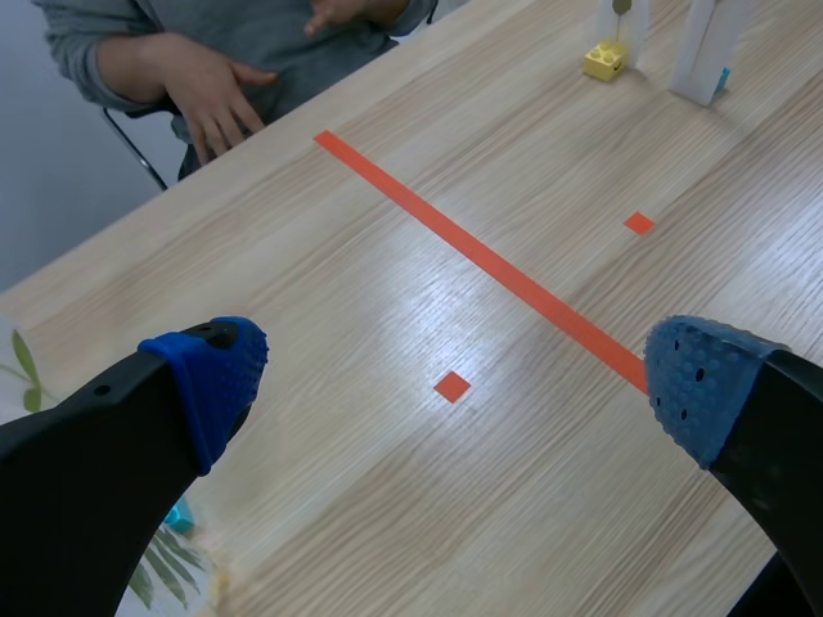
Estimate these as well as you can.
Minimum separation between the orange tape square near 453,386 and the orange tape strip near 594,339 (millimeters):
82 millimetres
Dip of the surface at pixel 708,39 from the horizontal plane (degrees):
90 degrees
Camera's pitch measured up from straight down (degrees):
33 degrees
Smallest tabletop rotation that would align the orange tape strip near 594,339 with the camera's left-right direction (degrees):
49 degrees
